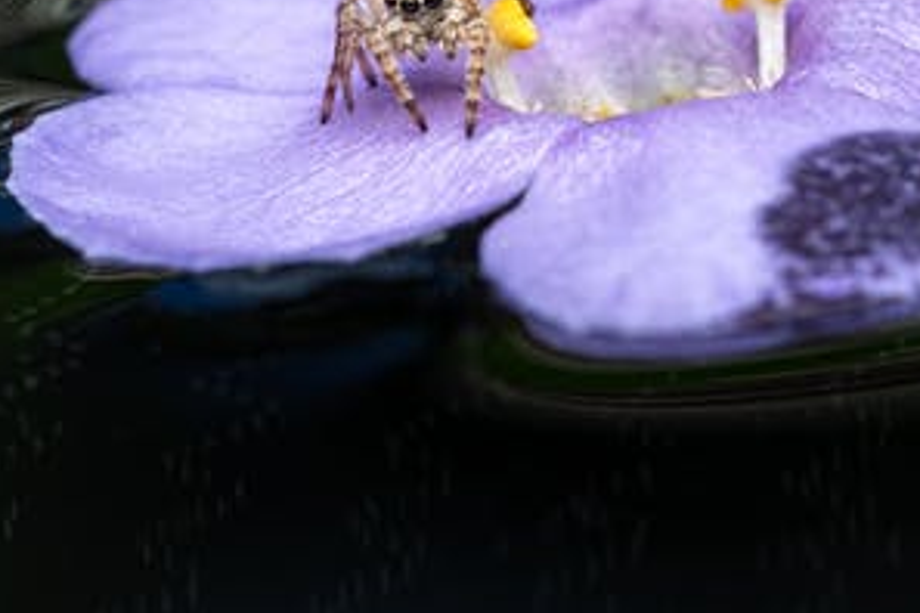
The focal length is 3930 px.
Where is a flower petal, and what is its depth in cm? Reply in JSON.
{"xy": [264, 174], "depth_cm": 9.2}
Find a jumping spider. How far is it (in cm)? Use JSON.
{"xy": [416, 26], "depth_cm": 9.4}
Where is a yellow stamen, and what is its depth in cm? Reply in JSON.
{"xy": [763, 4], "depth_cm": 9.6}
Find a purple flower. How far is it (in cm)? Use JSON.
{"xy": [661, 94], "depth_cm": 10.0}
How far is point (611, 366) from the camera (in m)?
0.084
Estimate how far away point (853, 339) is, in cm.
8.4
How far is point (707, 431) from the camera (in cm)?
8.3
